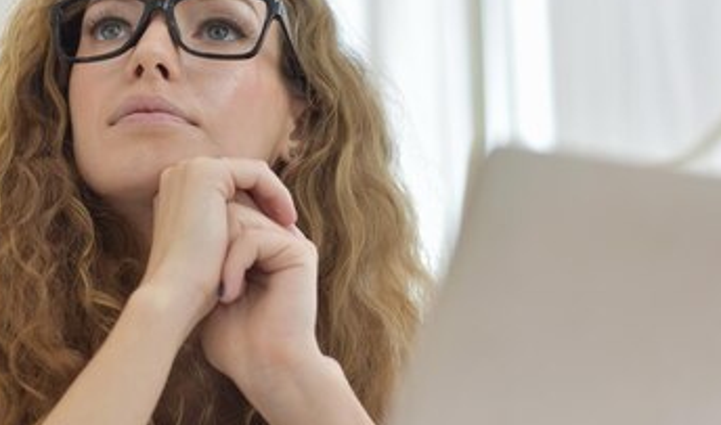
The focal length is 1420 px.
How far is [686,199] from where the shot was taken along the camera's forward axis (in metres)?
0.59

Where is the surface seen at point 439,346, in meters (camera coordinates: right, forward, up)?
(0.03, 0.56, -0.05)

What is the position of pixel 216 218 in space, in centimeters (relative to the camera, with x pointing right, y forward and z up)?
(-10, 100, 0)

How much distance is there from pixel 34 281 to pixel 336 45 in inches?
14.5

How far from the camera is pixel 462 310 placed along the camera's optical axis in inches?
22.1

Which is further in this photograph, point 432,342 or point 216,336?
point 216,336

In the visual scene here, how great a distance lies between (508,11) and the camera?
9.02 ft

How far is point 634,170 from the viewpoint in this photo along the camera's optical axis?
1.87 ft

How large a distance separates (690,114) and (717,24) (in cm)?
14

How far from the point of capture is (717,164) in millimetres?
2098

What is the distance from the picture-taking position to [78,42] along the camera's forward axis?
120cm

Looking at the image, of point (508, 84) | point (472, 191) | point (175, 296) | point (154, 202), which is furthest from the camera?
point (508, 84)

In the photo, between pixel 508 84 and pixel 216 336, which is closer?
pixel 216 336

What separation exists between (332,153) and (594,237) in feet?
2.43

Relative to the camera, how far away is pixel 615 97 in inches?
92.1

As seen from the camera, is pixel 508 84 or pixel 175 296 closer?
pixel 175 296

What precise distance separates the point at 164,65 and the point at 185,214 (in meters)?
0.15

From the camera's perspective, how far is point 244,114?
1160 mm

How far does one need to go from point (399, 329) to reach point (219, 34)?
0.32m

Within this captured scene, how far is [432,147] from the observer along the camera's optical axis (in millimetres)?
2992

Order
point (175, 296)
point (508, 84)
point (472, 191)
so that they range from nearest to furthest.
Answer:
point (472, 191)
point (175, 296)
point (508, 84)

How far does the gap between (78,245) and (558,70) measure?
147cm

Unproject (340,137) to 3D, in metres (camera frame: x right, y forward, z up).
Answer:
(-0.02, 1.30, 0.07)
